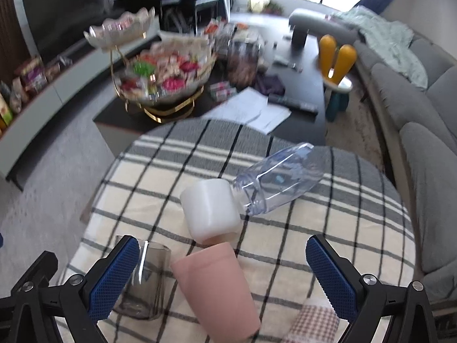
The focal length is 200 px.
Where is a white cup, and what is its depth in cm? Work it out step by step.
Pixel: (210, 208)
Opposite edges: (185, 218), (236, 204)
Apparent size = √((236 - 185)² + (218 - 204)²) = 53 px
True size ≈ 6.2 cm
Distance = focal length × true size / apparent size = 200 × 6.2 / 53 = 23.4 cm
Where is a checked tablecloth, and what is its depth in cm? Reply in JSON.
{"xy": [334, 216], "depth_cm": 27.7}
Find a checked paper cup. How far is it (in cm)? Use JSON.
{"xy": [309, 335], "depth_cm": 15.0}
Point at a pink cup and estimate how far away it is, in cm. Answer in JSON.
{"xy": [216, 294], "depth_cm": 17.1}
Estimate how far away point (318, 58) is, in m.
0.822
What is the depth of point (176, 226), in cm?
27.2
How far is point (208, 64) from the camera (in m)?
0.462
